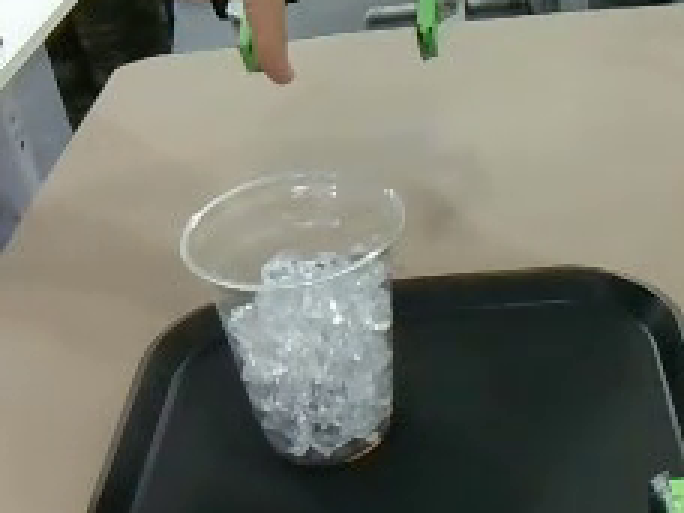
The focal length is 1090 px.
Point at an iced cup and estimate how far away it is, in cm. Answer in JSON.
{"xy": [307, 286], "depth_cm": 41.7}
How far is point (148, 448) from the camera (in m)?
0.493
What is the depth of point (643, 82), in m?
0.760
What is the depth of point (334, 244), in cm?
47.2
